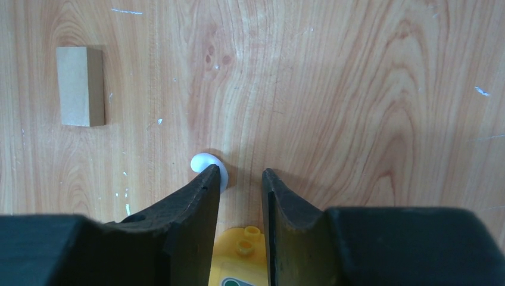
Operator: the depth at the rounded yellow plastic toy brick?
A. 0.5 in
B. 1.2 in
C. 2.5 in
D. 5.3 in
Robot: D. 5.3 in
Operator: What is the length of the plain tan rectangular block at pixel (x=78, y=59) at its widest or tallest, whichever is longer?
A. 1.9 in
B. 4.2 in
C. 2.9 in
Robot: A. 1.9 in
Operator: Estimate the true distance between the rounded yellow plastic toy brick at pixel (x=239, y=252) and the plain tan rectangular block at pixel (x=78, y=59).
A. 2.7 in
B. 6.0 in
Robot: B. 6.0 in
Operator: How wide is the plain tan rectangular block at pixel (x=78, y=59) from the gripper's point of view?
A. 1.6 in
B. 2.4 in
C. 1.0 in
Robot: C. 1.0 in
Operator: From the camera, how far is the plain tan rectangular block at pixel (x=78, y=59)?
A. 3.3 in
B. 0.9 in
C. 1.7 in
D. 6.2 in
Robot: D. 6.2 in
